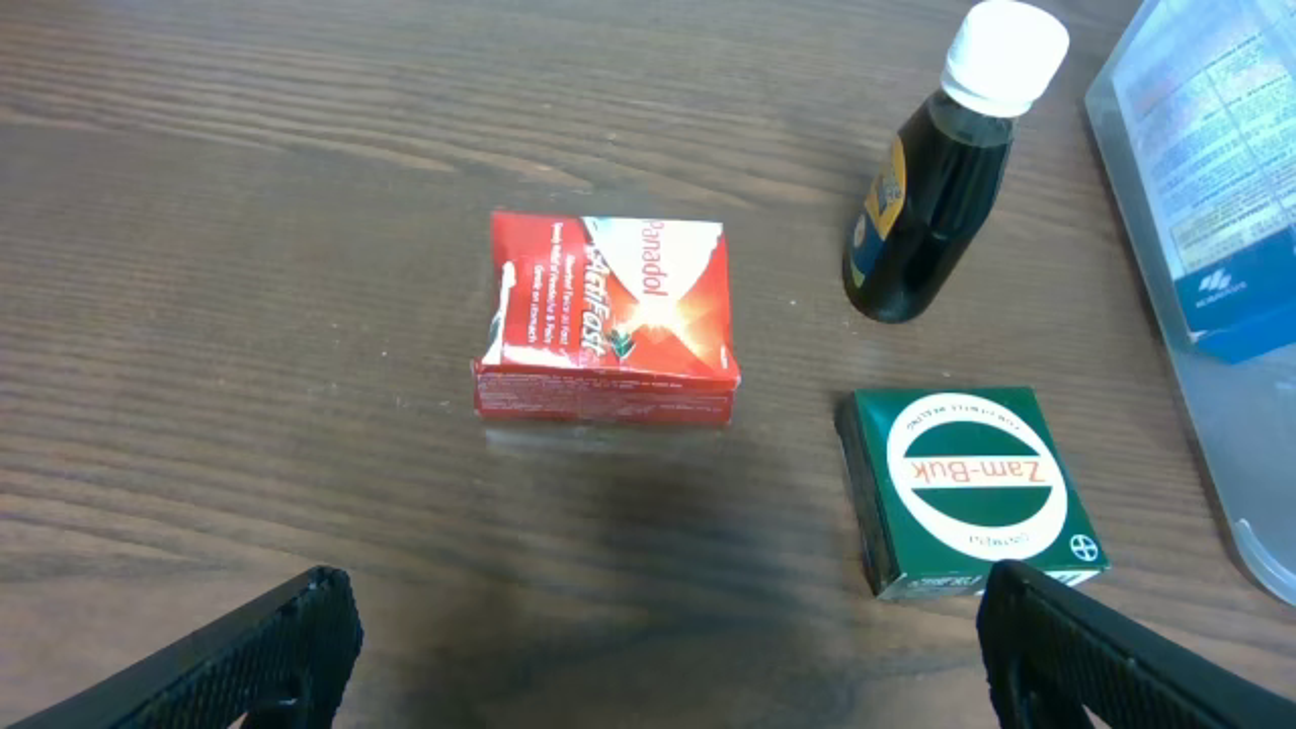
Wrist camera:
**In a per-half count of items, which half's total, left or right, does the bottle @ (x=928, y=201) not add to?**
left

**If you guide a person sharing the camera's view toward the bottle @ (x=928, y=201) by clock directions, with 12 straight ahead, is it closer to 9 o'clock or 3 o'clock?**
3 o'clock

